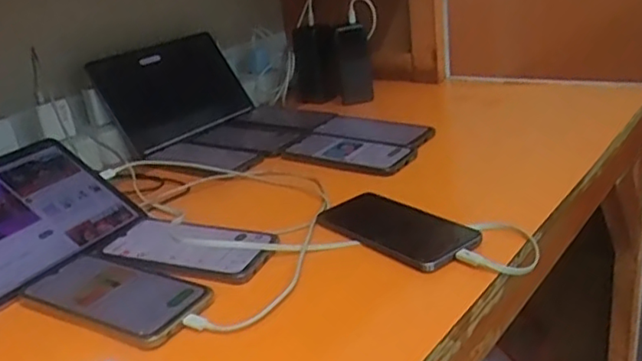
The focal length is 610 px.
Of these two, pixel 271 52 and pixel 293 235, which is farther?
pixel 271 52

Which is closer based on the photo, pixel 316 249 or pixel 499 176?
pixel 316 249

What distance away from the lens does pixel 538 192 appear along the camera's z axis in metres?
1.303

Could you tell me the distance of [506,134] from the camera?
3.754 ft

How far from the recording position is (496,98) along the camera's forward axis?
41.08 inches

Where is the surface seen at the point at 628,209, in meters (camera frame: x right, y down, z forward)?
(0.457, 0.043, 0.911)

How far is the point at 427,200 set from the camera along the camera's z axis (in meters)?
1.503

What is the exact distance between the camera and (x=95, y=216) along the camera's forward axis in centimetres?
64.8

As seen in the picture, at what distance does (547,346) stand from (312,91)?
65.0 centimetres

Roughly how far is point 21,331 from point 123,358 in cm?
10.2

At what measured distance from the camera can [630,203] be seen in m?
0.904

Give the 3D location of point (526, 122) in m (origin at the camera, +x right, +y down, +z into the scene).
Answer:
(0.360, -0.101, 1.074)

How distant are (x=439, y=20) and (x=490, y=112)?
0.191 meters

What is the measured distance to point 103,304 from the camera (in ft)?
1.695

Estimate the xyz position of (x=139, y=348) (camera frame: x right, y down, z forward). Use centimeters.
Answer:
(-13.9, 12.9, 46.9)

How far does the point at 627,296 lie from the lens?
97.7 centimetres

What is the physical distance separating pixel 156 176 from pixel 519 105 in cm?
60.6

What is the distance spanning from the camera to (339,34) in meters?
0.982

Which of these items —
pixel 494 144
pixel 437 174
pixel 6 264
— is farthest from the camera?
pixel 437 174

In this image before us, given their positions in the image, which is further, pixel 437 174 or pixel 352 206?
pixel 437 174

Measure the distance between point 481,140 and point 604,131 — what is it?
242 mm

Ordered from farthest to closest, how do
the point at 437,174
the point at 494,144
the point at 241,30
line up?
1. the point at 437,174
2. the point at 494,144
3. the point at 241,30

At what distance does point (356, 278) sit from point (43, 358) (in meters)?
0.251
